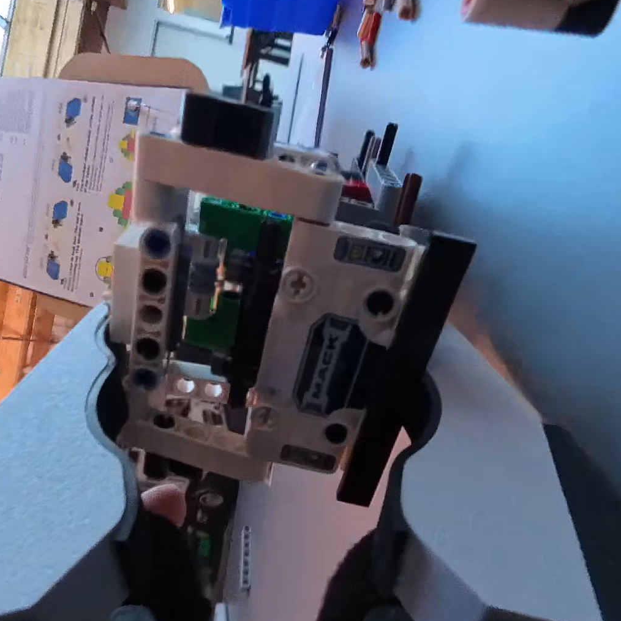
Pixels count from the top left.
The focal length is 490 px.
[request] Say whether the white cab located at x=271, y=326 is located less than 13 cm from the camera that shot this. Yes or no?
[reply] yes
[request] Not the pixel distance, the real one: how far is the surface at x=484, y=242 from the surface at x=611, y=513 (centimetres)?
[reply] approx. 8.7 cm
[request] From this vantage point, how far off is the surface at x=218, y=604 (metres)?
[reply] approx. 0.475 m
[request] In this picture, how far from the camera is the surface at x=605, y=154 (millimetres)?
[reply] approx. 111 mm
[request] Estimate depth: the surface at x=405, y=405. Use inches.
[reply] approx. 4.1 in
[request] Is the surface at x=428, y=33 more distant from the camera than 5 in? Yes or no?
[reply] yes
